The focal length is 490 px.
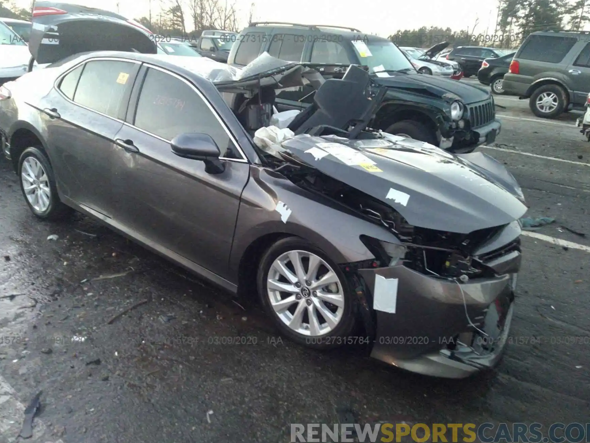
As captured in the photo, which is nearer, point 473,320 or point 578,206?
point 473,320

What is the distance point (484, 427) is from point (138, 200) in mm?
2784

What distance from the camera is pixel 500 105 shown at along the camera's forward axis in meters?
16.1

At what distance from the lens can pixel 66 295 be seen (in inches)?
145

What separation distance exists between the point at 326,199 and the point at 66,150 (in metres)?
2.57

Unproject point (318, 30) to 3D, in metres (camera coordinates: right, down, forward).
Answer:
(0.37, -3.01, 7.69)

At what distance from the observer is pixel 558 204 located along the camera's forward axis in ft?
20.7

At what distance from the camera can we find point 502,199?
3.13 metres

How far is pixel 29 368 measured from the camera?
292 cm

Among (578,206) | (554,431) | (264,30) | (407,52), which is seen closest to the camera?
(554,431)

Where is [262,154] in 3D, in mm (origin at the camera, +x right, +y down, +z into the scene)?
(-218, -454, 3312)

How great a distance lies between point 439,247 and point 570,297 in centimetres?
190

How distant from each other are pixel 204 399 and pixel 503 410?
169 cm

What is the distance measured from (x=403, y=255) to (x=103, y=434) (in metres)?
1.83

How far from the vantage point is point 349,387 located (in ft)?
9.46

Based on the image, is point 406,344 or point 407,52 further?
point 407,52

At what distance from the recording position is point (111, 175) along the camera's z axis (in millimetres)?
3894

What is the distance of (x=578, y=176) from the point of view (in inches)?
305

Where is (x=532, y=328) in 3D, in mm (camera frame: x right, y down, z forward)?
(1723, 778, 3542)

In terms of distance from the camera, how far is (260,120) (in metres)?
3.95

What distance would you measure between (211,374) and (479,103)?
6018mm

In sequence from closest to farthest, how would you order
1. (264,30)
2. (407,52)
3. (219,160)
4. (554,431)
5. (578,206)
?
(554,431), (219,160), (578,206), (264,30), (407,52)

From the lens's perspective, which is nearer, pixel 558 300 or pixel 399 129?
pixel 558 300
